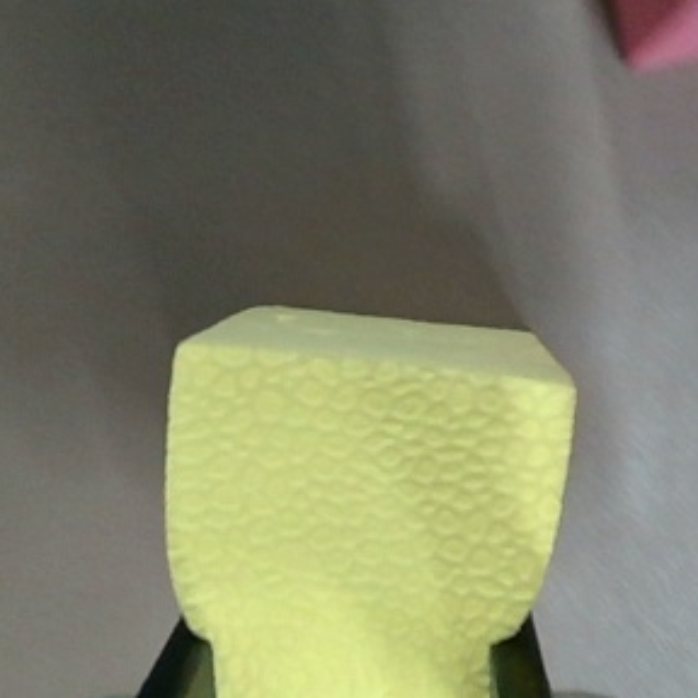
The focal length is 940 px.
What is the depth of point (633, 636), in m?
0.199
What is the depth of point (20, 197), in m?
0.197
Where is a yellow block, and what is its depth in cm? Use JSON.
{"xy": [369, 464], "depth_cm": 13.2}
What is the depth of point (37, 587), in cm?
20.4
